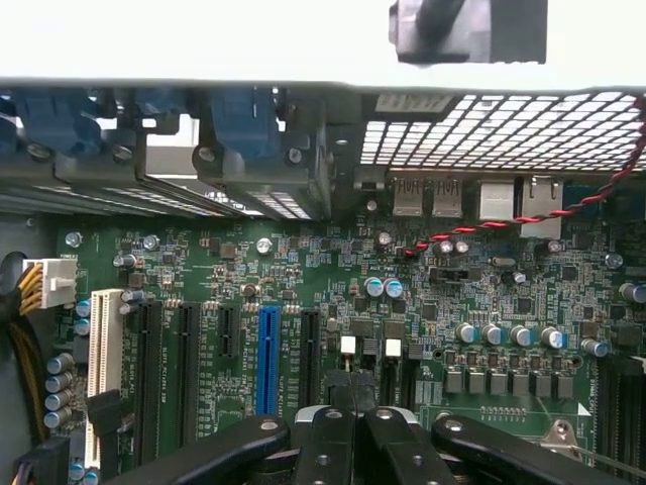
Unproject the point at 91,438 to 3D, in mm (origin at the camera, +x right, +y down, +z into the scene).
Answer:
(-111, 92, 189)

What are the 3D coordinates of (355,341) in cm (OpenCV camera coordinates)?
(1.5, 4.2, 18.0)

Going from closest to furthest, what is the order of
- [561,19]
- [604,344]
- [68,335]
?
[561,19] → [604,344] → [68,335]

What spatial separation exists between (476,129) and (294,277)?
4.56 inches

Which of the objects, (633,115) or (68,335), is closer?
(633,115)

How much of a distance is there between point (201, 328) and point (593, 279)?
0.196 m

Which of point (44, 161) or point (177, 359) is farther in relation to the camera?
point (177, 359)

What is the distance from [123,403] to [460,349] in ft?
0.570

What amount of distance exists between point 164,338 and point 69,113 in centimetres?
14.7

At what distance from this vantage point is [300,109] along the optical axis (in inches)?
3.50

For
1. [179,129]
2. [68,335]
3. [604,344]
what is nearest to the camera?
[179,129]

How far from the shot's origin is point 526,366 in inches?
7.56

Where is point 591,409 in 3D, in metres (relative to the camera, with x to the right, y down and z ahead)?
(0.131, 0.079, 0.191)

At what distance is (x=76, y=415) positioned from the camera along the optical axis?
0.205 meters

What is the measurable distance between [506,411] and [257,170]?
17.6 cm

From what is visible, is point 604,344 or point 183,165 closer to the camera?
point 183,165

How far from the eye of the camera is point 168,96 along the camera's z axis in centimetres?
8.3

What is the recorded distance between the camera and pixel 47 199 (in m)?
0.140

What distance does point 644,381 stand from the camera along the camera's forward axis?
188mm

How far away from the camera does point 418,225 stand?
0.641 feet

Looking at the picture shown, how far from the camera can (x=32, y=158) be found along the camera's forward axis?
9.3cm

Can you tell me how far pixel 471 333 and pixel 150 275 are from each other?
161mm

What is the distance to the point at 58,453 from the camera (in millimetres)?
196
